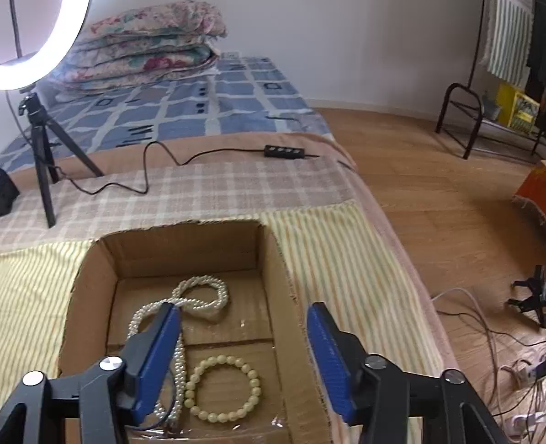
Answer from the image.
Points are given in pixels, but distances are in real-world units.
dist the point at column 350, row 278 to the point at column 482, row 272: 76.1 centimetres
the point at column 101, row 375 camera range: 5.9 centimetres
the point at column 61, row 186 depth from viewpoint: 39.2 centimetres
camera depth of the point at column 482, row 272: 72.5 centimetres
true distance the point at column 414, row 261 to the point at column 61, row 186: 88.2 centimetres
